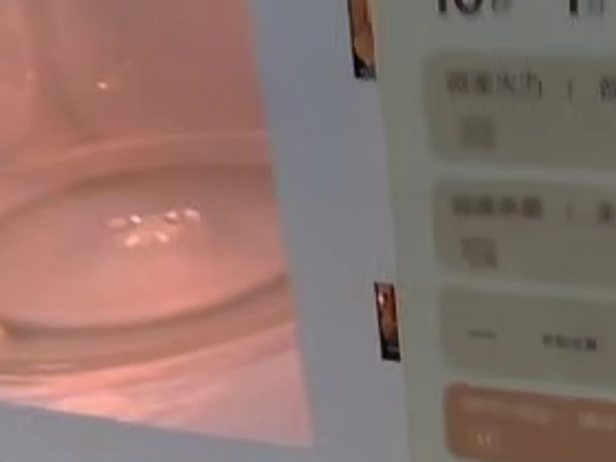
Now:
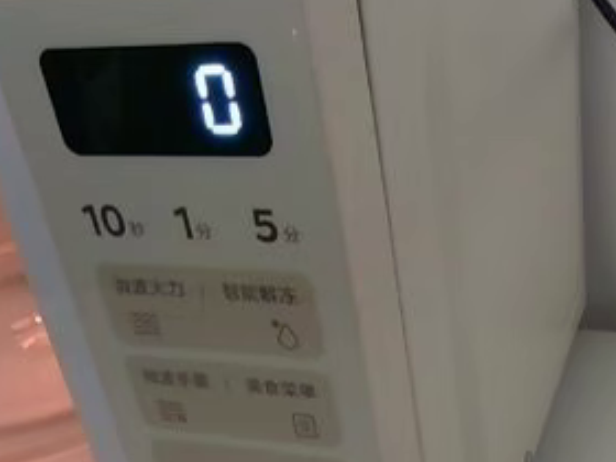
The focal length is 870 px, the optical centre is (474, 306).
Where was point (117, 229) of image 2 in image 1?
[471, 5]
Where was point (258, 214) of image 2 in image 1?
out of view
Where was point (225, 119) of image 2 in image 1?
out of view
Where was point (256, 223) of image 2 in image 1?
out of view
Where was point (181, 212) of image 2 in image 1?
out of view
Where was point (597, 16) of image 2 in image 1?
out of view
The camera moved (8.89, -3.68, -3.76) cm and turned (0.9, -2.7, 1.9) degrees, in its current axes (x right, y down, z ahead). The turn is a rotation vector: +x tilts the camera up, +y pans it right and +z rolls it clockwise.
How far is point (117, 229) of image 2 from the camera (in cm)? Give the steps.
Same point in image 1: (471, 5)
Lens distortion: small
With the camera's turn undone = (471, 5) rotated by (-0.9, 2.7, -1.9) degrees = (502, 20)
Disparity in x = 502 - 117 = 385 px
Pixels from centre = 502 - 474 = 28 px
Depth = (focal length * move right - pixels from centre * move ahead) / disparity = (870 * 8.89 - 28 * (-3.76)) / 385 = (7734.3 - (-105.28)) / 385 = 7839.58 / 385 = 20.4 cm
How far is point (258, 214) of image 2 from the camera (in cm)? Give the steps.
Same point in image 1: out of view, so can't triangulate
Estimated depth ≈ 19.0 cm
